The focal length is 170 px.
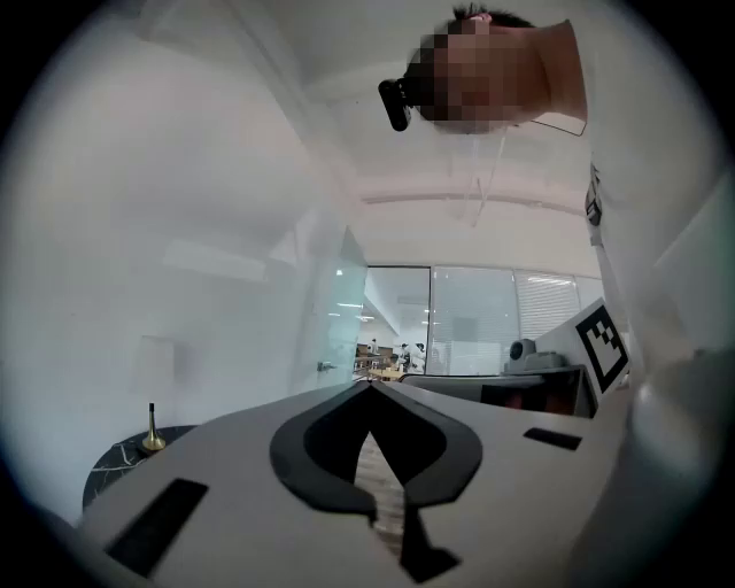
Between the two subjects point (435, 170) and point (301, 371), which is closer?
point (301, 371)

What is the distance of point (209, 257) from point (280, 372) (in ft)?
2.660

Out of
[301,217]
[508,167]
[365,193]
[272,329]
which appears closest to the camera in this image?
[272,329]

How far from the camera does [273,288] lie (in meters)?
0.972

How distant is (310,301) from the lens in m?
1.317

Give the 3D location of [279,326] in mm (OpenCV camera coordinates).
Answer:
(-564, 207, 1024)

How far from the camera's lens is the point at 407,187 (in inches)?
92.50

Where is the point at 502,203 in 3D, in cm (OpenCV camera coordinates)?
(215.6, -145.6, 216.9)

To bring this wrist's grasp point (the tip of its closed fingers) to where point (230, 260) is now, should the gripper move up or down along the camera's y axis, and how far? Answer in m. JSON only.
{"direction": "up", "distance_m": 0.216}

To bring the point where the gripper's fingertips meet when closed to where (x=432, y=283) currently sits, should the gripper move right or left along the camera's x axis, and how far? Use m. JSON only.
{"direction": "right", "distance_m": 0.822}

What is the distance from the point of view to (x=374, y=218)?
2.658 meters

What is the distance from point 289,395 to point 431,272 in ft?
6.725

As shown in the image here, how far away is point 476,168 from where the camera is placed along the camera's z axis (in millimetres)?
1757

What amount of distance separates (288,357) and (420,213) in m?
2.601

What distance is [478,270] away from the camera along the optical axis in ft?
6.677

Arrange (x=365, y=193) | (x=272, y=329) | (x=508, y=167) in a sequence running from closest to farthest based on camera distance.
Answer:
(x=272, y=329)
(x=508, y=167)
(x=365, y=193)

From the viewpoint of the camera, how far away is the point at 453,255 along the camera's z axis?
2173 mm

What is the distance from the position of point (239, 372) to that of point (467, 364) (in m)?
2.107

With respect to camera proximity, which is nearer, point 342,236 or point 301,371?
point 301,371

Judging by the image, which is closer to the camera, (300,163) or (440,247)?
(300,163)

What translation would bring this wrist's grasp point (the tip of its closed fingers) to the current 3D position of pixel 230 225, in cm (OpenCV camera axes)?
(-65.6, -37.8, 54.5)

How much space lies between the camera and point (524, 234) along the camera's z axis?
1947mm

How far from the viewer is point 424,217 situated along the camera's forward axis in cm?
245.3

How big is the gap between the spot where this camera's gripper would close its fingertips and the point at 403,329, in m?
2.524

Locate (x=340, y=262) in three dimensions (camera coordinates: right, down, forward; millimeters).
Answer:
(-276, -323, 1706)

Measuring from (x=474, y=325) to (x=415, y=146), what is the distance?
232.2 cm

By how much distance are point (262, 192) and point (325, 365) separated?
1.311 meters
